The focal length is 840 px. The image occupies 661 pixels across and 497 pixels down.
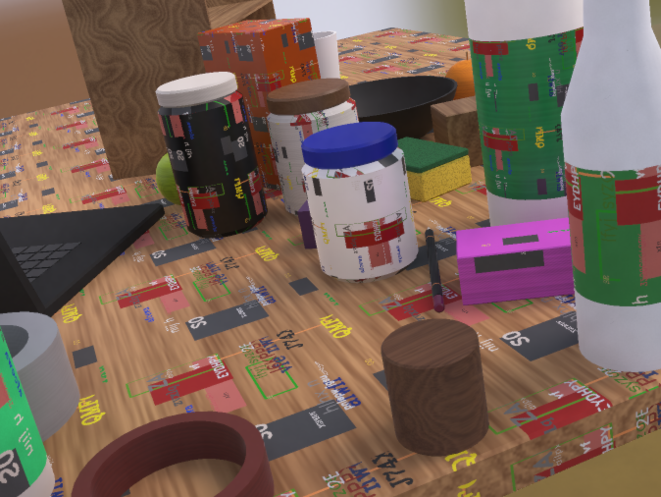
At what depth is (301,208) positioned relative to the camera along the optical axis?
697mm

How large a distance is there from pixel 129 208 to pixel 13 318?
321 mm

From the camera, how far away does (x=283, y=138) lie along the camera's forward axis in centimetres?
74.0

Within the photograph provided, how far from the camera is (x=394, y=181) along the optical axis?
0.60 metres

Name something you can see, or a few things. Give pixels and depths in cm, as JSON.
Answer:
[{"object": "jar", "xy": [359, 201], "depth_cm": 59.0}, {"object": "bottle", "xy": [625, 176], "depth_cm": 41.0}]

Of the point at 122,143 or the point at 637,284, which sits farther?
the point at 122,143

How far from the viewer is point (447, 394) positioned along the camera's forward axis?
15.79 inches

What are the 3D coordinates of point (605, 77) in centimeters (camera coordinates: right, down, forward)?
(13.3, -8.3, 40.2)

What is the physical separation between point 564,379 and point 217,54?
541 mm

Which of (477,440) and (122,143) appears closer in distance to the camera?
(477,440)

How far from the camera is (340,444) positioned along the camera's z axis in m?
0.44

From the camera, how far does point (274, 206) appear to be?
0.82 m

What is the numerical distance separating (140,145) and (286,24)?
0.28m

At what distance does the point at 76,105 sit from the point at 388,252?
3.731ft

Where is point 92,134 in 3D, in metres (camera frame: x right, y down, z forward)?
(-0.369, -0.177, 1.309)

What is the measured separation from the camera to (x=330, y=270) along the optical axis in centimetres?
62.4

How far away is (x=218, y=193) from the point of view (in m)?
0.74
